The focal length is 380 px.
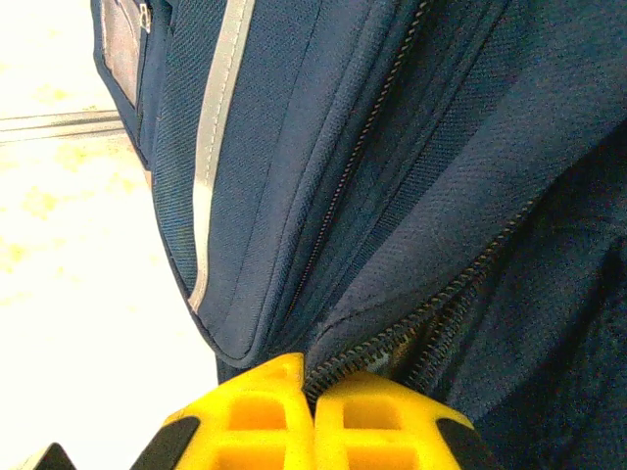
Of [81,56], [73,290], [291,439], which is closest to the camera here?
[291,439]

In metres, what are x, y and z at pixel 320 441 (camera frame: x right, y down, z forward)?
(0.001, 0.032, 0.057)

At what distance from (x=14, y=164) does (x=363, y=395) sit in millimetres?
753

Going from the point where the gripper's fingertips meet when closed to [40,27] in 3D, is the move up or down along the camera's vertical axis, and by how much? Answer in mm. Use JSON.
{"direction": "up", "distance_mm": 283}

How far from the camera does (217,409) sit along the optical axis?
0.066m

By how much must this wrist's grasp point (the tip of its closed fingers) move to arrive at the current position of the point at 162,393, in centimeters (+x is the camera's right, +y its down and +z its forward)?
(-26.4, 23.9, 55.3)

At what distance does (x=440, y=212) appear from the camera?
6.5 cm

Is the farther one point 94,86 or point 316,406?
point 94,86

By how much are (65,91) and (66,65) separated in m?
0.070

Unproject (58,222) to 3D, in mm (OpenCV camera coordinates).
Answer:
(-429, -15, 628)

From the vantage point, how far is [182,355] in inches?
26.59

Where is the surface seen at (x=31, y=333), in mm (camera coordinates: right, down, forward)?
(-435, 155, 578)

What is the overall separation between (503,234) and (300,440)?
0.046 meters

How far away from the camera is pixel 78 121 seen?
0.655 meters

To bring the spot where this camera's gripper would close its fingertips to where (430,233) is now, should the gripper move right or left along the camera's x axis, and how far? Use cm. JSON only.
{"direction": "right", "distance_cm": 1.9}

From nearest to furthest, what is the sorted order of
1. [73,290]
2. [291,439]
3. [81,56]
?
[291,439]
[81,56]
[73,290]

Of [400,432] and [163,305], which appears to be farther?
[163,305]

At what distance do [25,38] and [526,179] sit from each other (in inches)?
24.09

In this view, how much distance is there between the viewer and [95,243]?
0.648m

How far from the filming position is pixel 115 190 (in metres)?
0.683

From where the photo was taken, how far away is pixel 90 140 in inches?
26.78

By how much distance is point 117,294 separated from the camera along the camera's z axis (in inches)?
25.48

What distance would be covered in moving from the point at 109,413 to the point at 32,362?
0.138 m

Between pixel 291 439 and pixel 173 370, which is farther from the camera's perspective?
pixel 173 370

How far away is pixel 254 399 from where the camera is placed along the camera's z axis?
0.071 meters

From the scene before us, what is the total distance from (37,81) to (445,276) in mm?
681

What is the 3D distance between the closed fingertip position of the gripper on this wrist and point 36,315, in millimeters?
663
